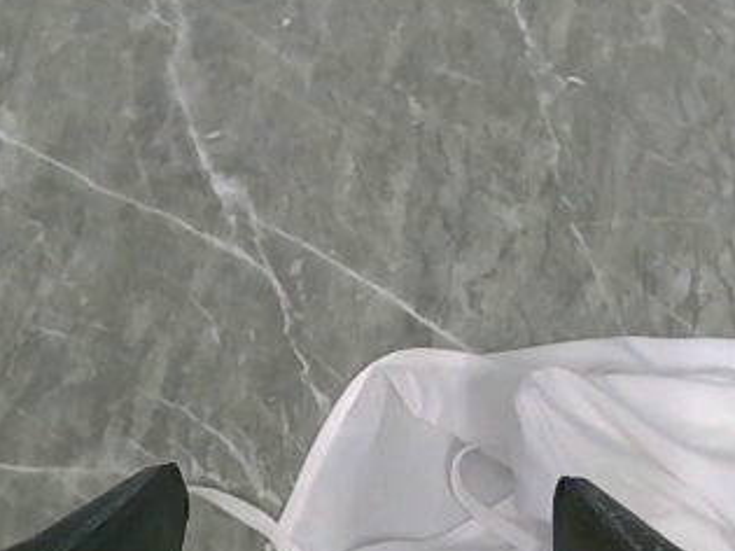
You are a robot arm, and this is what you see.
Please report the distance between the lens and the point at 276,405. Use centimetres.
roughly 40.8 centimetres
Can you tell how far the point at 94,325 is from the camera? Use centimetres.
roughly 42.5 centimetres
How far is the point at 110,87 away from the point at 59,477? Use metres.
roughly 0.201 metres
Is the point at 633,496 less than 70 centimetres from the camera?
yep
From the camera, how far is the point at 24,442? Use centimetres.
roughly 40.2 centimetres
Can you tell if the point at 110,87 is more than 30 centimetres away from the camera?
yep
